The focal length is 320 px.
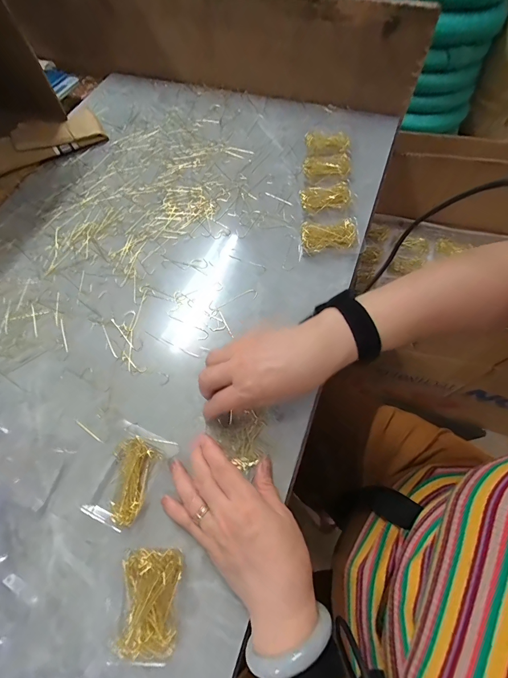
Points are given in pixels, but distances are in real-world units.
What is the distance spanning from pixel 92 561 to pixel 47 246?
1.358ft

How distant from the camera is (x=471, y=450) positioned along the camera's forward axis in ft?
1.62

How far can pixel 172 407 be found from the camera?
355 millimetres

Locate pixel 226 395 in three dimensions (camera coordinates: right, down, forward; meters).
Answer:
(-0.026, 0.053, 0.306)

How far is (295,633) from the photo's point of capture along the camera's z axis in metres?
0.23

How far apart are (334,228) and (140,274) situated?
0.885ft

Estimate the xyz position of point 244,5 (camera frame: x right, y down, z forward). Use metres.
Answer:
(-0.016, -0.542, 0.524)

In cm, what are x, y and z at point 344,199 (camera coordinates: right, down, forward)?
(13.1, -20.2, 46.6)

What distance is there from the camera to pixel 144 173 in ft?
1.79

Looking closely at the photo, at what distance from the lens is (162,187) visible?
20.68 inches

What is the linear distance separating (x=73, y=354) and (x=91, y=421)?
3.57 inches

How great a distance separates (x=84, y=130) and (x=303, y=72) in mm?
423

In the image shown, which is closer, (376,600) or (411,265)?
(376,600)

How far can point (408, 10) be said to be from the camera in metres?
0.47

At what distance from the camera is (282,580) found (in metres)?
0.24

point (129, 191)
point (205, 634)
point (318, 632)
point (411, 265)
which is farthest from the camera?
point (411, 265)

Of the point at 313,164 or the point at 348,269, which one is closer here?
the point at 348,269

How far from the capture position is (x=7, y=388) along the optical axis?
0.38 metres

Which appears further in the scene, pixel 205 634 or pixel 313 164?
pixel 313 164

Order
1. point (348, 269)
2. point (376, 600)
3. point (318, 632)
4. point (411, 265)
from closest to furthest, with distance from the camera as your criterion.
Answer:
1. point (318, 632)
2. point (376, 600)
3. point (348, 269)
4. point (411, 265)

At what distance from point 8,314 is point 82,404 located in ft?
0.58

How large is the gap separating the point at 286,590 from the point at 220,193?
1.642 feet

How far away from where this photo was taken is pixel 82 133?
0.58 m
